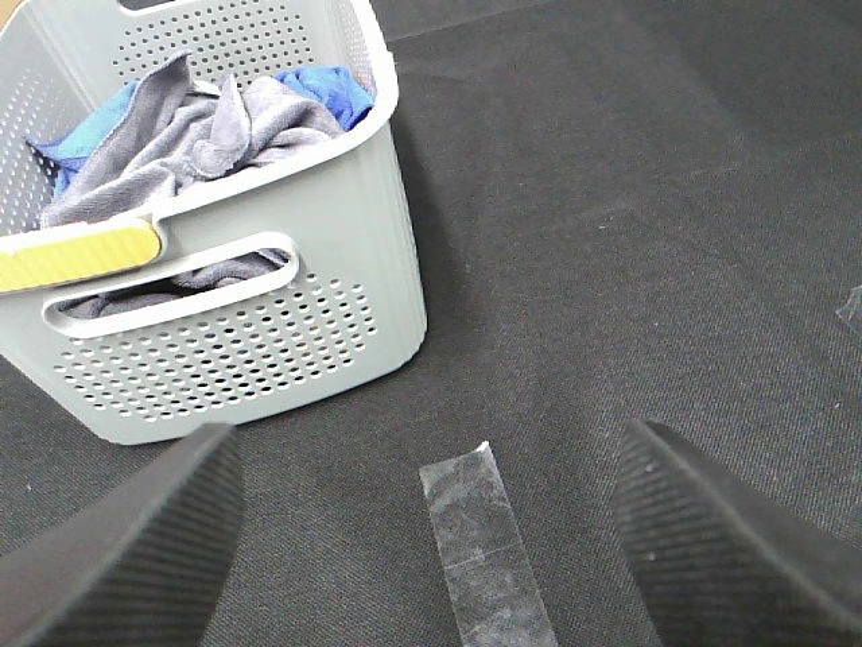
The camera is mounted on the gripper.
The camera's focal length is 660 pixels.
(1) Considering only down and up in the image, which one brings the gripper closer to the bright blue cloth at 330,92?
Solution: up
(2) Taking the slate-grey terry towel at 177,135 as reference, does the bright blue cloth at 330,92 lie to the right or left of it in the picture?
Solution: right
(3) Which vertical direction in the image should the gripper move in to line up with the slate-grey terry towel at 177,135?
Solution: up
